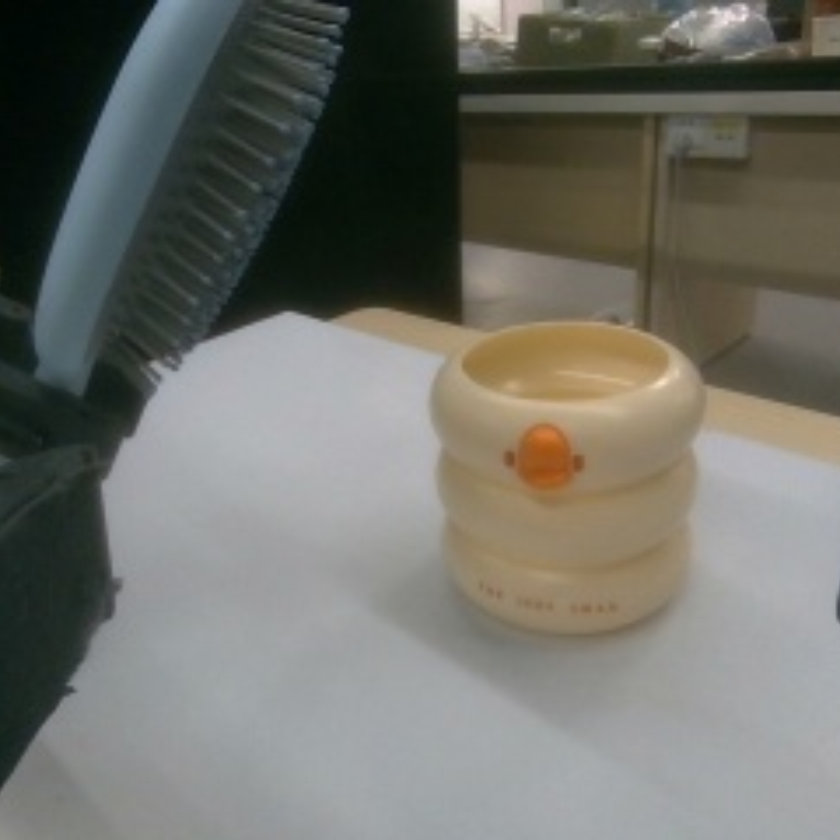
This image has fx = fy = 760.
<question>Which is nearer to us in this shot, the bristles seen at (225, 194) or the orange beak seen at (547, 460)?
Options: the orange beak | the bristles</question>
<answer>the bristles</answer>
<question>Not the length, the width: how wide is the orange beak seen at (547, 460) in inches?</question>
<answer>0.9 in.</answer>
